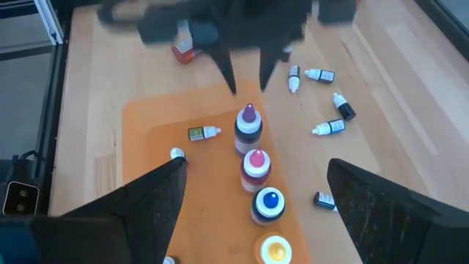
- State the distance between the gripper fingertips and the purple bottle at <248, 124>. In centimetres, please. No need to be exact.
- about 17 cm
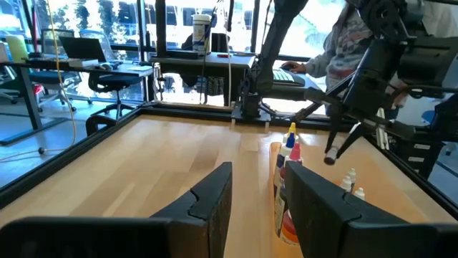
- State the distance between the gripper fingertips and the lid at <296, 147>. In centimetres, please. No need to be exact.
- about 25 cm
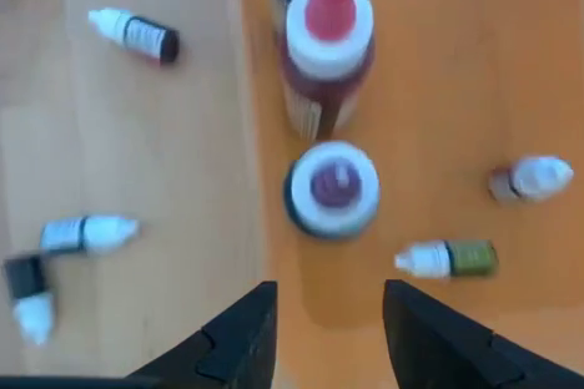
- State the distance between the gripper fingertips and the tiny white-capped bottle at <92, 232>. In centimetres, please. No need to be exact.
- about 15 cm
